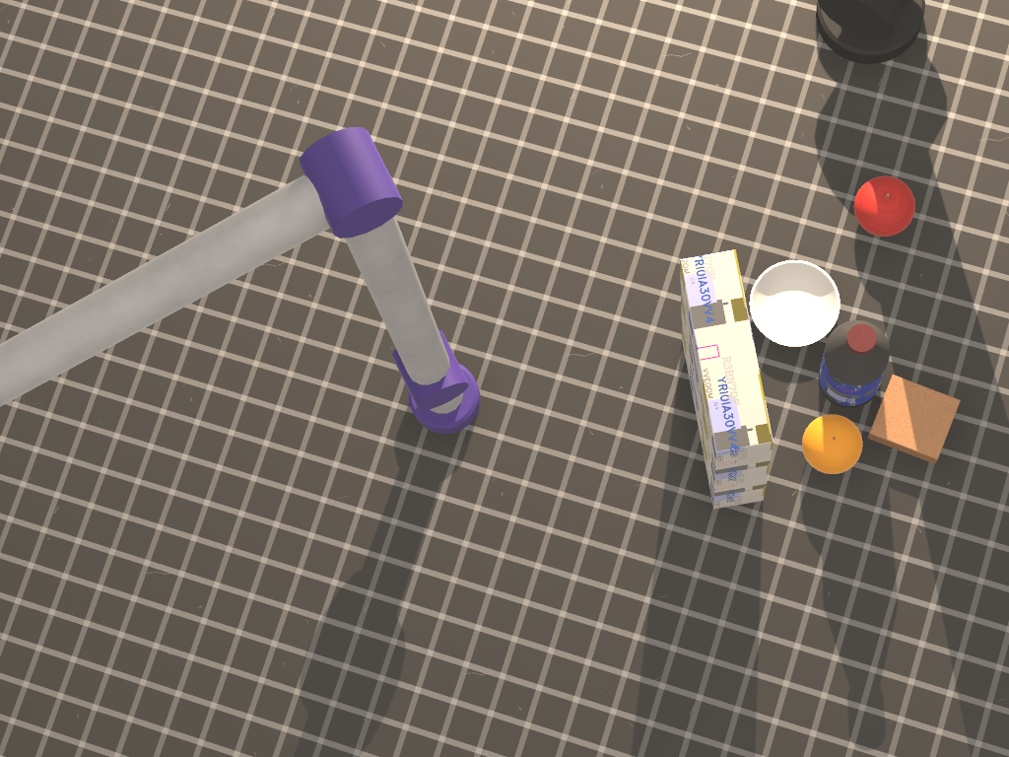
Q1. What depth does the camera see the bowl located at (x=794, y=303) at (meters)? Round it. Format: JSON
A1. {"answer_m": 2.3}

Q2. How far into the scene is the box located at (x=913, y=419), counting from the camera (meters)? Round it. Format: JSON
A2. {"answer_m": 2.3}

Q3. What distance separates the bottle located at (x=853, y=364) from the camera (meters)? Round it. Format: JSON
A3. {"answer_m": 2.2}

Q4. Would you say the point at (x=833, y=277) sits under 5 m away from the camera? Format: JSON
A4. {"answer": true}

